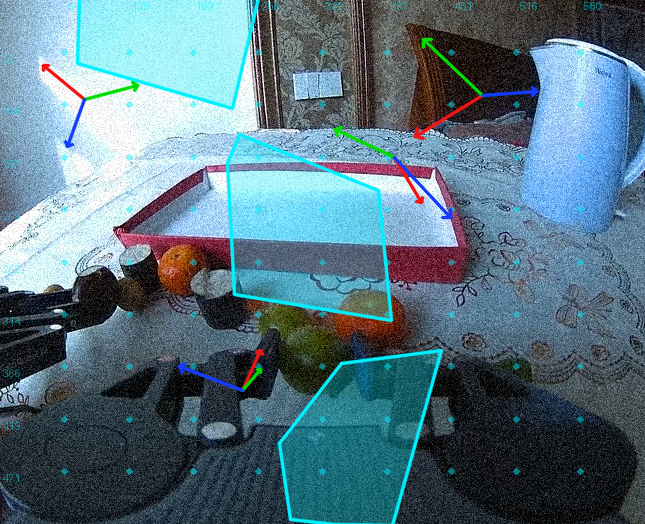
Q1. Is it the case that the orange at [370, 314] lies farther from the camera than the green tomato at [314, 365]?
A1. yes

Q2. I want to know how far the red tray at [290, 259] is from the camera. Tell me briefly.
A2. Depth: 26.1 cm.

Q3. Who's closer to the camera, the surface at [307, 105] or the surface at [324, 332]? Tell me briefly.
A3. The surface at [324, 332] is closer.

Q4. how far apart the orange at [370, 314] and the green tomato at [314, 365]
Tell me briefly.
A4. ~7.2 cm

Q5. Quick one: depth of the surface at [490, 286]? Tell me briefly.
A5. 24.3 cm.

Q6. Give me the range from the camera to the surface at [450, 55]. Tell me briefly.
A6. Around 108.7 cm.

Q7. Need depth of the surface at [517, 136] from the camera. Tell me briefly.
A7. 107.7 cm.

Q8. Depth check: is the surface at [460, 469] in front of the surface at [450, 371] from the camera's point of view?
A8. yes

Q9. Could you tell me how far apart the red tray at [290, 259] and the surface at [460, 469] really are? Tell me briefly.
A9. That's roughly 22.5 cm.

